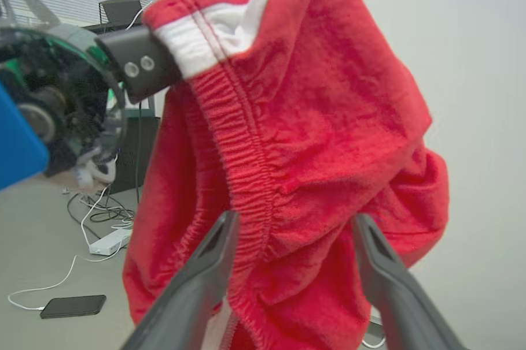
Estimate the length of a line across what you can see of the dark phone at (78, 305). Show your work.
Physical size ≈ 17.0 cm
Opposite edges: (44, 308), (103, 304)
Apparent size = √((103 − 44)² + (308 − 304)²) = 59 px
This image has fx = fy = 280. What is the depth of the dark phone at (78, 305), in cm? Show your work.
Depth = focal length × physical size ÷ apparent size = 280 × 17.0 ÷ 59 = 80.7 cm
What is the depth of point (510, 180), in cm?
55.3
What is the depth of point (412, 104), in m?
0.119
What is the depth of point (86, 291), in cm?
92.0
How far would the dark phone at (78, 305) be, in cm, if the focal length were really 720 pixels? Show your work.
Depth = focal length × physical size ÷ apparent size = 720 × 17.0 ÷ 59 = 207.5 cm
